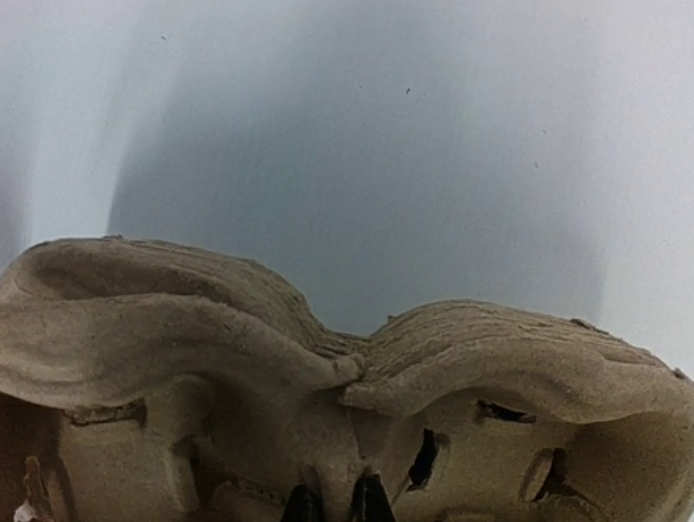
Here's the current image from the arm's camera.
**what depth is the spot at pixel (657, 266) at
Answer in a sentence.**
In camera coordinates, the spot at pixel (657, 266) has a depth of 177 mm.

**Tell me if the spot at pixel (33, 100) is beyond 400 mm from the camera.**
no

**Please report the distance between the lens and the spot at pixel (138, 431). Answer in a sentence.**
In this image, the depth of the spot at pixel (138, 431) is roughly 108 mm.

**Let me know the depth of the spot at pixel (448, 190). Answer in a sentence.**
Seen from the camera, the spot at pixel (448, 190) lies at a depth of 180 mm.

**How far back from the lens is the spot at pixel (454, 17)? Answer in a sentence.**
The estimated depth of the spot at pixel (454, 17) from the camera is 176 mm.

